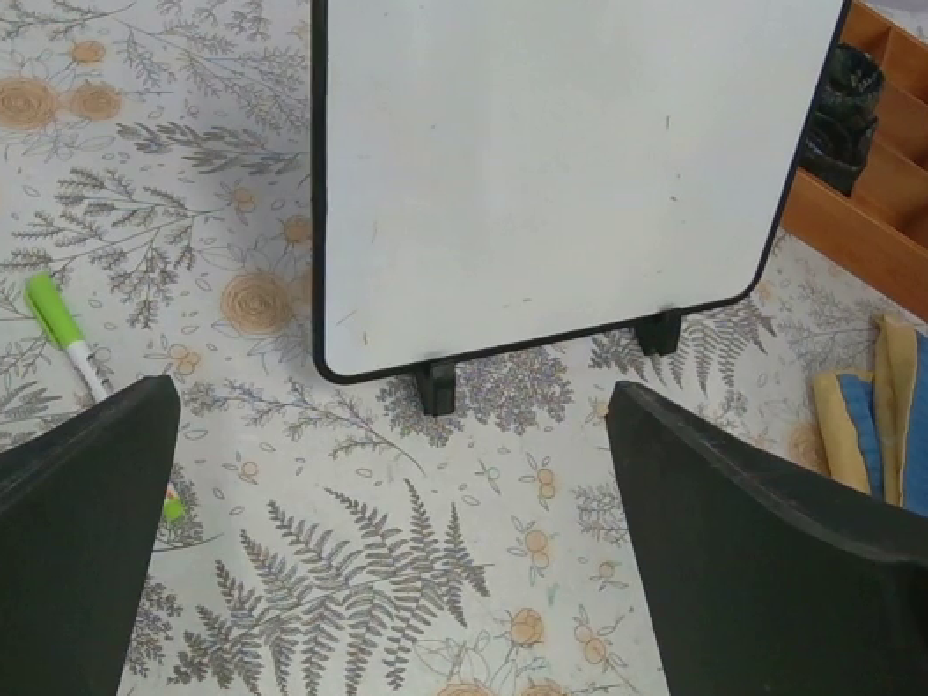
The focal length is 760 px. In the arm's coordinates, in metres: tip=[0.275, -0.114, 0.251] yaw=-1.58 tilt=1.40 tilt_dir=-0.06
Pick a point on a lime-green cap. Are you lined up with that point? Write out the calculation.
Lime-green cap: at (43, 296)
Going straight down, the gripper lands at: (255, 588)
Gap right in the picture: about -0.120 m
Gap up in the picture: about 0.130 m
Picture right, in the arm's axes = (cos(yaw), sin(yaw)) = (cos(-1.58), sin(-1.58)) = (-0.009, -1.000)
Picture up, in the arm's axes = (-sin(yaw), cos(yaw)) = (1.000, -0.009)
Move = gap right * picture right + gap up * picture up = -0.120 * (-0.009, -1.000) + 0.130 * (1.000, -0.009) = (0.131, 0.119) m
Target = tip + move = (0.275, -0.114) + (0.131, 0.119) = (0.406, 0.005) m
Length of the move = sqrt(0.131^2 + 0.119^2) = 0.177 m
Lined up (within 0.02 m)? 0.177 >= 0.02, so no
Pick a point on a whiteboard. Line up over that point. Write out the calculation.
Whiteboard: at (566, 88)
Going straight down, the gripper lands at: (255, 588)
Gap right in the picture: about 0.107 m
Gap up in the picture: about 0.204 m
Picture right, in the arm's axes = (cos(yaw), sin(yaw)) = (cos(-1.58), sin(-1.58)) = (-0.009, -1.000)
Picture up, in the arm's axes = (-sin(yaw), cos(yaw)) = (1.000, -0.009)
Move = gap right * picture right + gap up * picture up = 0.107 * (-0.009, -1.000) + 0.204 * (1.000, -0.009) = (0.203, -0.109) m
Target = tip + move = (0.275, -0.114) + (0.203, -0.109) = (0.478, -0.223) m
Length of the move = sqrt(0.203^2 + (-0.109)^2) = 0.230 m
Already lined up (within 0.02 m)? 0.230 >= 0.02, so no
